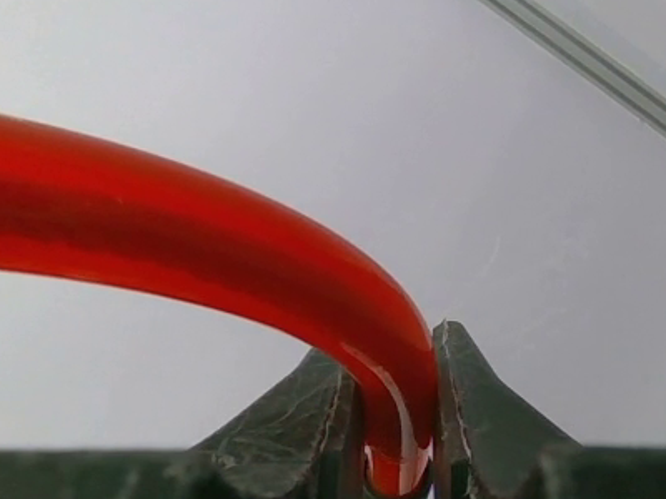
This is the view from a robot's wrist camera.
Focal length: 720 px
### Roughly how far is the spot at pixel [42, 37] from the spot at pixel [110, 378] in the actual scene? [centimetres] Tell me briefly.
About 35.5 cm.

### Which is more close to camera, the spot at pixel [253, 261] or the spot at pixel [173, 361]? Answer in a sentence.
That's the spot at pixel [253, 261].

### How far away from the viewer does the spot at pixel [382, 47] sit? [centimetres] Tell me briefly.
86.3 cm.

